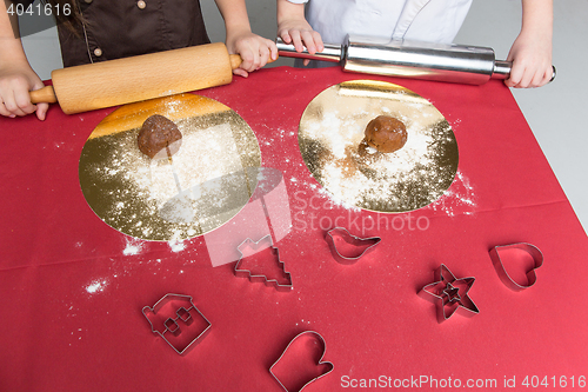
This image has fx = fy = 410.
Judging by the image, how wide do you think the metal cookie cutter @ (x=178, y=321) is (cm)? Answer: Close to 5.9cm.
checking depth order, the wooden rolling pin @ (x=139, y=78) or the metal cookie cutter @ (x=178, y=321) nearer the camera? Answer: The nearer one is the metal cookie cutter.
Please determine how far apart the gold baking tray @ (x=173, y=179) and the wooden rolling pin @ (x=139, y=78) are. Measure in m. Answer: 0.168m or so.
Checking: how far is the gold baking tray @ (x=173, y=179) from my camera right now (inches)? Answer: 22.0in or so.
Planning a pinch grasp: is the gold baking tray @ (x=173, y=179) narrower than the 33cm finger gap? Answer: yep
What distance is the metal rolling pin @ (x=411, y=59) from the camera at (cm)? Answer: About 65.2cm.
